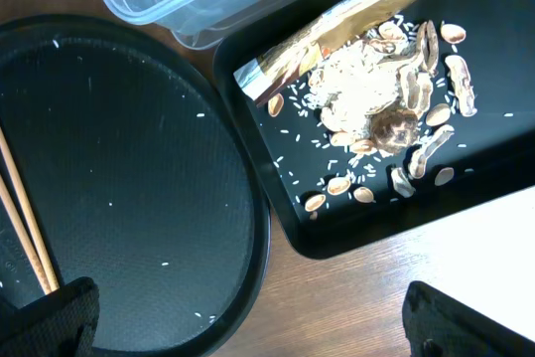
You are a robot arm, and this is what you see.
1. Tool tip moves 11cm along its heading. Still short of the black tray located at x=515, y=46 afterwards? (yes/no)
yes
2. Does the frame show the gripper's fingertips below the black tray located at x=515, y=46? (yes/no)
yes
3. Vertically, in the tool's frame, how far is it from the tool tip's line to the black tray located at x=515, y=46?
6.2cm up
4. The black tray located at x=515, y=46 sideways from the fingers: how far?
19.8cm right
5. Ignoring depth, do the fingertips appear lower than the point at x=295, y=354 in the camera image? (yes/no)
no
